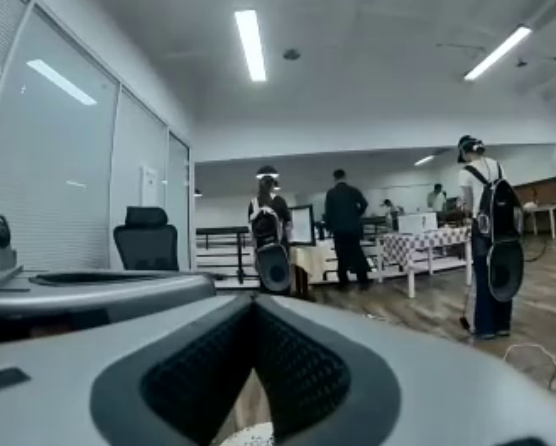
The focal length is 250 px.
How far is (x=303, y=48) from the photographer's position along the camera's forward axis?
3.238m

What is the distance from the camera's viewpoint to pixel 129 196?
2.134 m

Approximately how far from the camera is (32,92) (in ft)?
3.150

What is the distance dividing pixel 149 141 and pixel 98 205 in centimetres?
111.2

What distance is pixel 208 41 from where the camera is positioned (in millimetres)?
2872

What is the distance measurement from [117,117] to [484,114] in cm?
584.5

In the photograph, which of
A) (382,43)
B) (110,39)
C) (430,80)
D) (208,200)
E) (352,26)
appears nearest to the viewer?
(110,39)

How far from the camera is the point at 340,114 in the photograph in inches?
156.23

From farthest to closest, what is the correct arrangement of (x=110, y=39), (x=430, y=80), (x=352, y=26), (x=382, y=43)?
(x=430, y=80)
(x=382, y=43)
(x=352, y=26)
(x=110, y=39)

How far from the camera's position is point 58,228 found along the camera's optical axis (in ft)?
4.211

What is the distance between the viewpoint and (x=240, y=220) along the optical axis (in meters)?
5.357

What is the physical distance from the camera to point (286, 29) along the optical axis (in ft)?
9.312

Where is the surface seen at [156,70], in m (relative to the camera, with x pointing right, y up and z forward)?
(-1.522, 1.870, 2.591)

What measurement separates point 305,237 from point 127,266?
1816 millimetres

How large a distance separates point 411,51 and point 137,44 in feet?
13.399

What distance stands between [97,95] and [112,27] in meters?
0.789

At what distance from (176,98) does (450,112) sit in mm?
4724

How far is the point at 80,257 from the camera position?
4.880 feet

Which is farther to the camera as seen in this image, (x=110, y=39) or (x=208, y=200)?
(x=208, y=200)

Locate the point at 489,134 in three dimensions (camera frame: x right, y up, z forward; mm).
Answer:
(4010, 1476, 3872)

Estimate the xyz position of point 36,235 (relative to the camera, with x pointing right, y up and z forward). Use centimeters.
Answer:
(-135.1, -13.4, 110.8)

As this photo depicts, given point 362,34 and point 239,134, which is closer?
point 362,34

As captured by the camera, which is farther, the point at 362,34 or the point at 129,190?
the point at 362,34
